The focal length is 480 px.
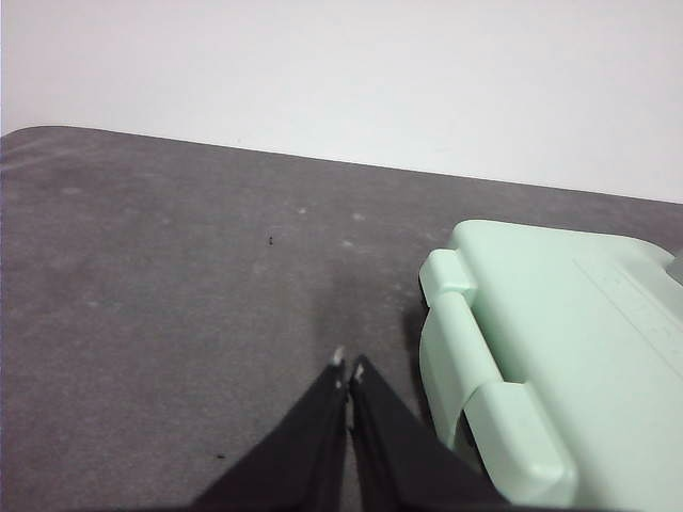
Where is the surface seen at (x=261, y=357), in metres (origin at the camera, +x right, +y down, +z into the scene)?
(-0.058, 0.067, 0.319)

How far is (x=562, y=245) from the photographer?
0.33m

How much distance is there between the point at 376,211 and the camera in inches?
22.25

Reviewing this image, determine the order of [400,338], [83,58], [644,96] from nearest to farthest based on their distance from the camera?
[400,338], [83,58], [644,96]

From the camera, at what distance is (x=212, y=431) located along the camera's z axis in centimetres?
26.3

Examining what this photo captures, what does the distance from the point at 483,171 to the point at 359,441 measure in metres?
0.68

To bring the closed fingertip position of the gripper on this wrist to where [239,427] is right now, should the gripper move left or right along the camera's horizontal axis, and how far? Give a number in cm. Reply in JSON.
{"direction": "left", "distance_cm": 6.1}

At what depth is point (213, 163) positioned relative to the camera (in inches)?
24.50

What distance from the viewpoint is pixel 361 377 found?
10.5cm

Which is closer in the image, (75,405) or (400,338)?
(75,405)

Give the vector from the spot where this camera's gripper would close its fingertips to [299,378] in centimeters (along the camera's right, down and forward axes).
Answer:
(-3.3, 4.8, 18.4)

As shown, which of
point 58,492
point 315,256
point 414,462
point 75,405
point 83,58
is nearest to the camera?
point 414,462

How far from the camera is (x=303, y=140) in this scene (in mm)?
694

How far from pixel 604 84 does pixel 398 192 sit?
333 millimetres

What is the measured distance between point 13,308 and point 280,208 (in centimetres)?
26.9

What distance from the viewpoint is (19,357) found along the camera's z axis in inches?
11.29

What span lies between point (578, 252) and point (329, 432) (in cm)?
29.1

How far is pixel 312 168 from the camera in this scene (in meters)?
0.67

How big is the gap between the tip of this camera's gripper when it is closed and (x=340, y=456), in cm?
2.3

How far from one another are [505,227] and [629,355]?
140mm

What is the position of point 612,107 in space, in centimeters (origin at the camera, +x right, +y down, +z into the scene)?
(37.4, -21.3, 69.4)

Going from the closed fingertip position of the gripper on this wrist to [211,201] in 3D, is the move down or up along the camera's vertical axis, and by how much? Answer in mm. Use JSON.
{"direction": "up", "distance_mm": 89}

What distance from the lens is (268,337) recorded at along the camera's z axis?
13.28 inches

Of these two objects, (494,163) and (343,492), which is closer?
(343,492)

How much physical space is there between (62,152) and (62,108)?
0.372ft

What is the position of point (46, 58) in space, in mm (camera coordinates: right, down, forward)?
(-386, -253, 619)

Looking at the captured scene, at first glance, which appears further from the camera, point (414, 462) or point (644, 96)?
point (644, 96)
